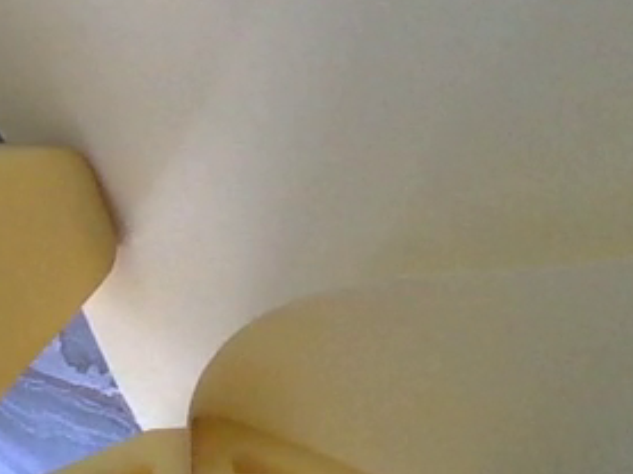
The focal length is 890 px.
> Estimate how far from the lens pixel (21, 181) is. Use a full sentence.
From where the picture was taken, pixel (21, 181) is about 9.0 centimeters away.
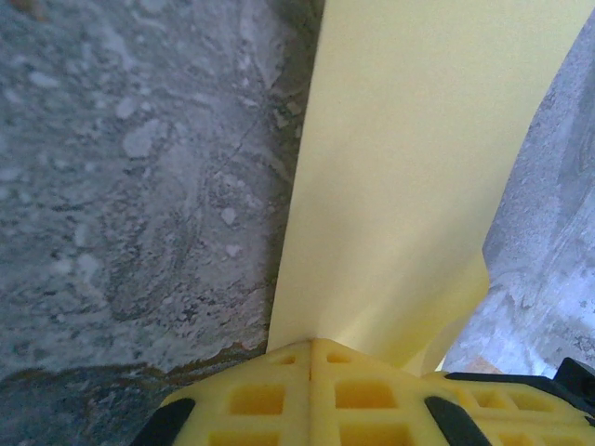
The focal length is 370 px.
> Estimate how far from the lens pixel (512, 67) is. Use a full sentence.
From where the picture was taken, pixel (512, 67) is about 9.3 centimeters away.
